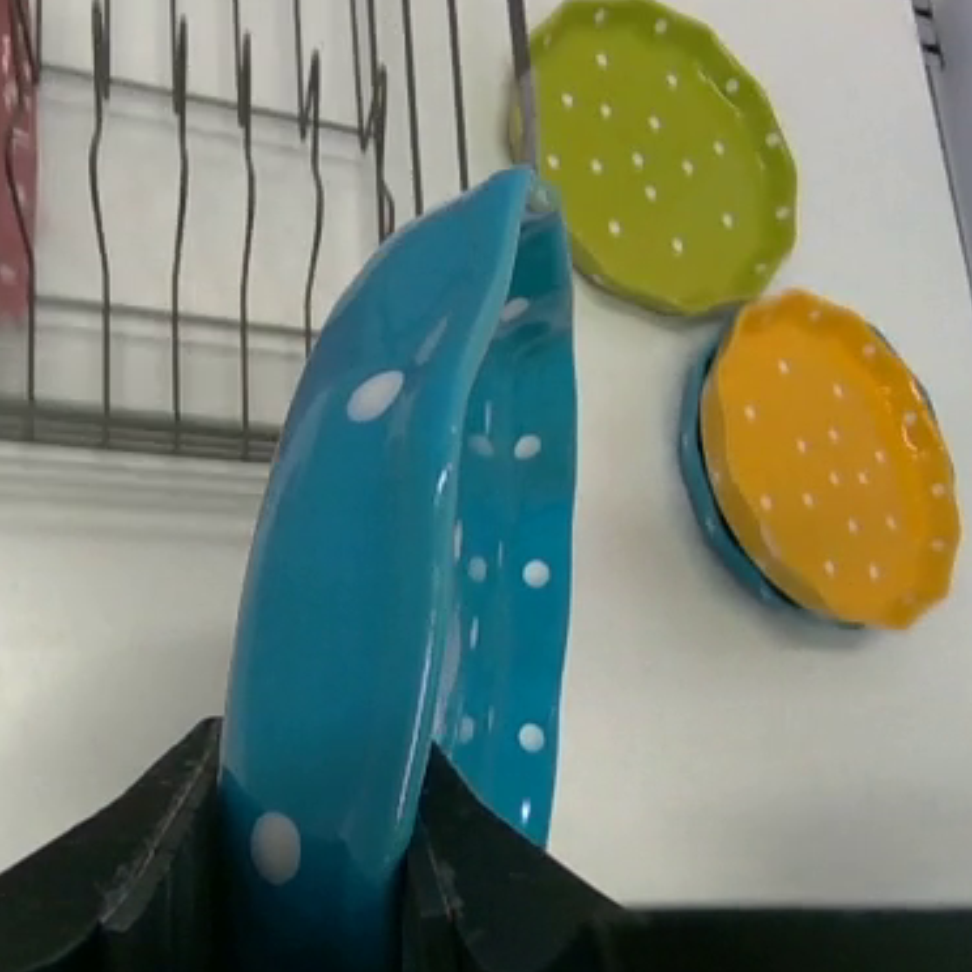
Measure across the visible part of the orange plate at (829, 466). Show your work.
Real size: about 18.9 cm
Edges: (773, 299), (883, 626)
Size in pixels = sqrt((883 - 773)^2 + (626 - 299)^2) = 345 px
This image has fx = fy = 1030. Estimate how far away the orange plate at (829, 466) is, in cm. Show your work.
Depth = focal length * real size / size in pixels = 1030 * 18.9 / 345 = 56.4 cm
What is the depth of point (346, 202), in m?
0.51
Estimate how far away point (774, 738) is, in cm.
55.7
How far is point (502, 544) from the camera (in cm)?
22.8
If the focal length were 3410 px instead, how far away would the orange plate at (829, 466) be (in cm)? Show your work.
Depth = focal length * real size / size in pixels = 3410 * 18.9 / 345 = 186.8 cm
